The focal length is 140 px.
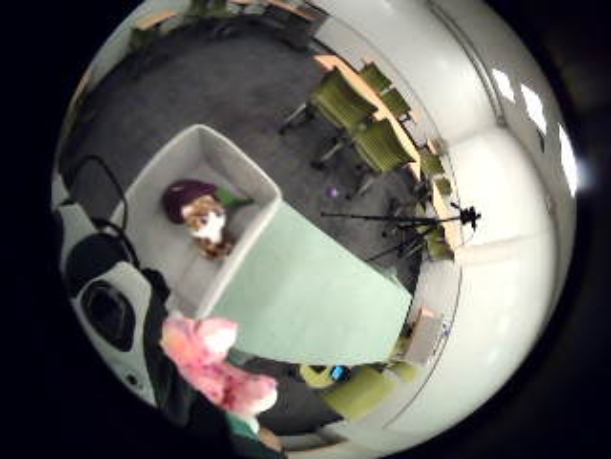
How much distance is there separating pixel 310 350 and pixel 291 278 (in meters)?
0.279

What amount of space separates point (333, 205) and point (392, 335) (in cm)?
112.0

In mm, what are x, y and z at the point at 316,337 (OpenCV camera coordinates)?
(19, 392, 398)

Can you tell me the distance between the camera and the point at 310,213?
1.238 meters

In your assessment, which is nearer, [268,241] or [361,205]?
[268,241]

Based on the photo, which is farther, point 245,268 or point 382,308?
point 382,308

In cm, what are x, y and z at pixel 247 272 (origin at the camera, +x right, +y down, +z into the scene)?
(-17.8, 14.6, 37.4)

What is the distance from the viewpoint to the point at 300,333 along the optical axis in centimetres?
37.9

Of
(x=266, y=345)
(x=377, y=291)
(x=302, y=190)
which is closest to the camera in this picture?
(x=266, y=345)

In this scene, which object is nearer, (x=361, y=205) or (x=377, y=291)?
(x=377, y=291)

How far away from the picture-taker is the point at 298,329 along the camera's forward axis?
38.0 cm

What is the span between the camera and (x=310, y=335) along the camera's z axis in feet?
1.283

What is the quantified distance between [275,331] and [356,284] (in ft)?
1.065

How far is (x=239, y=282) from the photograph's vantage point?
0.359 metres

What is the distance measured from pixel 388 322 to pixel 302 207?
101.5 centimetres

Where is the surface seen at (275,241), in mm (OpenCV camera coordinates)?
(-104, 64, 427)

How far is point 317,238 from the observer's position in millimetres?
469

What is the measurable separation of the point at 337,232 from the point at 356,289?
0.882 m

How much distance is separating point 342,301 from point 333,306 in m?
0.044

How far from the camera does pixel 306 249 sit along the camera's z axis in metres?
0.443

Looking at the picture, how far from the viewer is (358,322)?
0.485 metres

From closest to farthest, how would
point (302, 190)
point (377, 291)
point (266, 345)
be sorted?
1. point (266, 345)
2. point (377, 291)
3. point (302, 190)

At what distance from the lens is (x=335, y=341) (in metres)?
0.419
